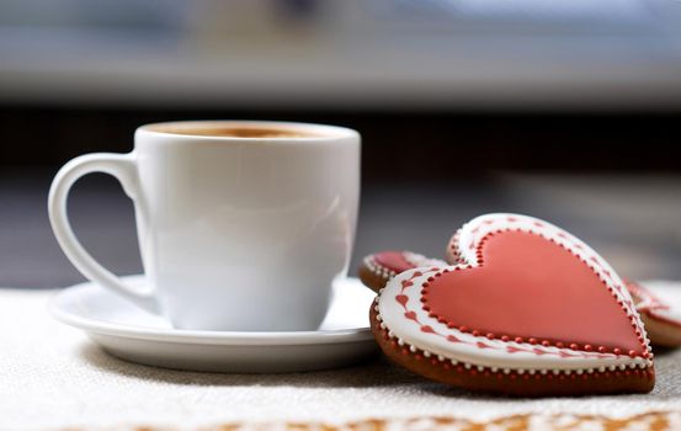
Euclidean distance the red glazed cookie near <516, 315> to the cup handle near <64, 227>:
17.9 centimeters
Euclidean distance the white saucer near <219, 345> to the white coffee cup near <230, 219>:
4.9 centimeters
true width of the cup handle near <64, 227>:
3.3 centimeters
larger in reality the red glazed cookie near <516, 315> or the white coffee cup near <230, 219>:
The white coffee cup
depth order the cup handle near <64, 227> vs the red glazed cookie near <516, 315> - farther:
The cup handle
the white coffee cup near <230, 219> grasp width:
7.4 centimeters
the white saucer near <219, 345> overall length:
11.0 centimeters
